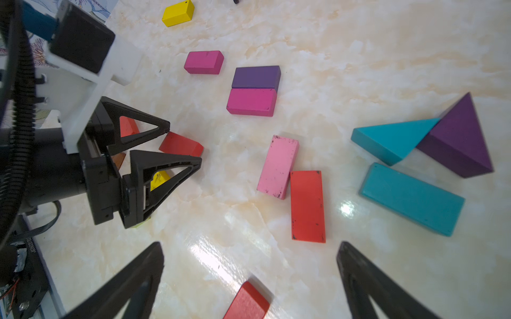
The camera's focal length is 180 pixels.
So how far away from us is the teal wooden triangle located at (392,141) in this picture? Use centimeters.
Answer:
14.4 cm
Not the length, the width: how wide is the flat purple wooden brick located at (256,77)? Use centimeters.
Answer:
2.8 cm
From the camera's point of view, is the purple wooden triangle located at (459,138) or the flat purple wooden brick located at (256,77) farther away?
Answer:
the flat purple wooden brick
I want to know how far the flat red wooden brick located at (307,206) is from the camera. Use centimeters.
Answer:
16.9 cm
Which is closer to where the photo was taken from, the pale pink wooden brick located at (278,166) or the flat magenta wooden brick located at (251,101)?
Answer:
the pale pink wooden brick
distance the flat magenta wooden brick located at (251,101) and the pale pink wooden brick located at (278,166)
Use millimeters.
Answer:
85 mm
